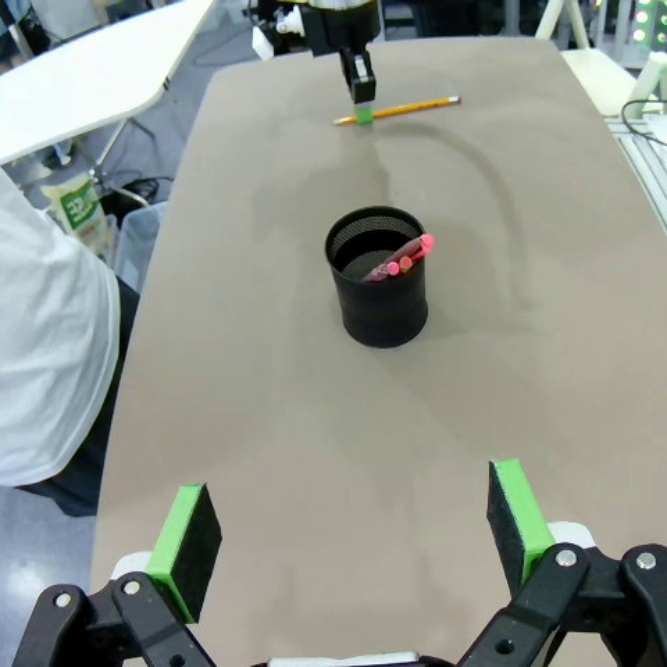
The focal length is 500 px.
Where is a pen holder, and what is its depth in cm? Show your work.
Pixel: (385, 313)
Edge pixels: (372, 207), (380, 346)
Size in pixels = sqrt((380 - 372)^2 + (346 - 207)^2) = 139 px
Actual size: about 12.3 cm
Distance from the camera = focal length * actual size / size in pixels = 500 * 12.3 / 139 = 44.2 cm
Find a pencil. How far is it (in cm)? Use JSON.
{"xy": [456, 97], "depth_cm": 63.6}
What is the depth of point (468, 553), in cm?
35.9
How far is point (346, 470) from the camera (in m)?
0.41
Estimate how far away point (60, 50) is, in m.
1.12
